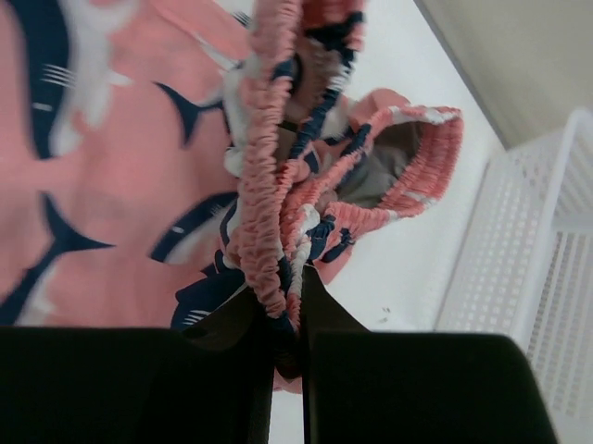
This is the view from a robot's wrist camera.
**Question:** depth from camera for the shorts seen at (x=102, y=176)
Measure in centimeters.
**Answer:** 21.8 cm.

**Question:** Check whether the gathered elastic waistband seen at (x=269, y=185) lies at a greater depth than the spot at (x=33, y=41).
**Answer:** No.

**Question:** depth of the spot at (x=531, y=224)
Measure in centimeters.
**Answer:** 34.8 cm.

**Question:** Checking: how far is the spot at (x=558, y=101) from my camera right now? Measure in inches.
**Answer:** 16.7 in.

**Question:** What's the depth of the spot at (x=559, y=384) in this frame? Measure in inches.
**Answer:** 18.3 in.

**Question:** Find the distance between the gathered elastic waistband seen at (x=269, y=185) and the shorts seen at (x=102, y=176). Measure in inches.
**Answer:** 6.4 in.

